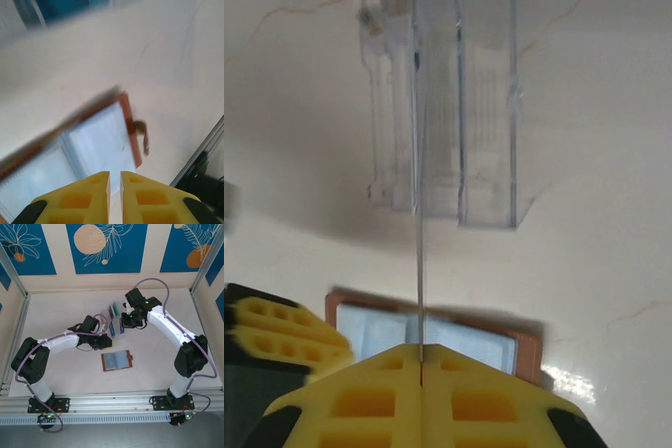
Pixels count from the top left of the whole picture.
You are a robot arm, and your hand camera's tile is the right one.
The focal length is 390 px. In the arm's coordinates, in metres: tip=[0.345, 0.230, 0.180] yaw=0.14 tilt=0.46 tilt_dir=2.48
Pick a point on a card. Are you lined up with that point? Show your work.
Card: at (419, 273)
Where the gripper would land: (507, 241)
Error right in the image ≈ -0.058 m
Error up in the image ≈ -0.027 m
Image right, in the arm's axes = (cos(yaw), sin(yaw)) = (cos(0.14), sin(0.14)) = (0.990, 0.140)
Image up, in the arm's axes = (-sin(yaw), cos(yaw)) = (-0.140, 0.990)
Move = error right * image right + error up * image up = -0.058 * (0.990, 0.140) + (-0.027) * (-0.140, 0.990) = (-0.054, -0.035) m
Target = tip + move = (0.345, 0.230) + (-0.054, -0.035) = (0.291, 0.195) m
Length of the move = sqrt((-0.054)^2 + (-0.035)^2) = 0.064 m
Lined up (within 0.02 m)? 0.064 >= 0.02, so no
